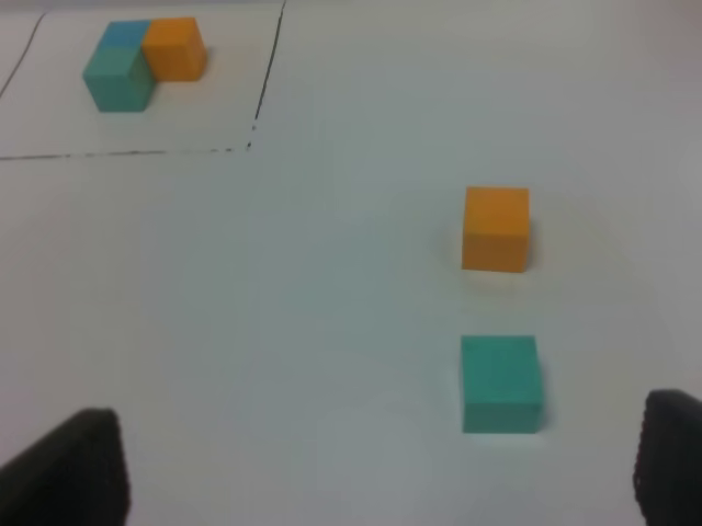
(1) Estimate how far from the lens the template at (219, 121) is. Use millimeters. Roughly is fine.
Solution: Approximately 556 mm.
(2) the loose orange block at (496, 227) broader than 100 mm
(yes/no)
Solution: No.
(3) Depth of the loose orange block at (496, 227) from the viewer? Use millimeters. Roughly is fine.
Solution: Approximately 415 mm.
